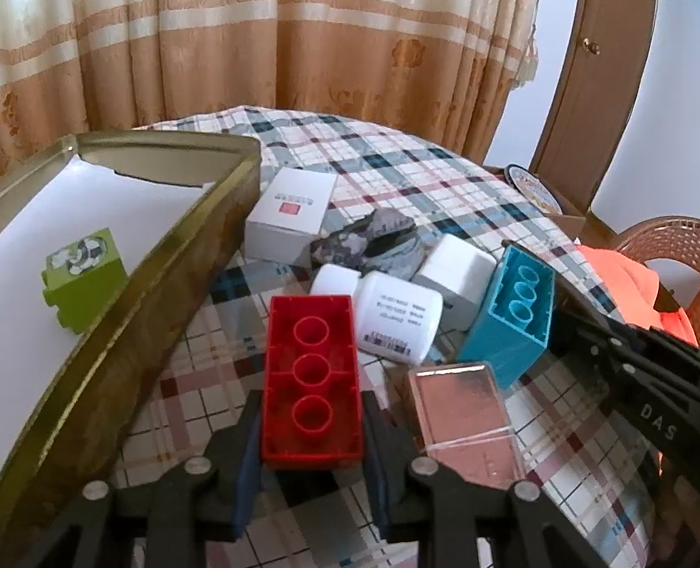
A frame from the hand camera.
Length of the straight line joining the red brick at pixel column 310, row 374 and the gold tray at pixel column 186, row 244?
about 0.075 m

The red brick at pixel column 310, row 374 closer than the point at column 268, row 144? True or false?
true

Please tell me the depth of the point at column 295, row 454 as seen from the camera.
about 0.094 m

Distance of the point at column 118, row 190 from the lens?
about 0.213 m

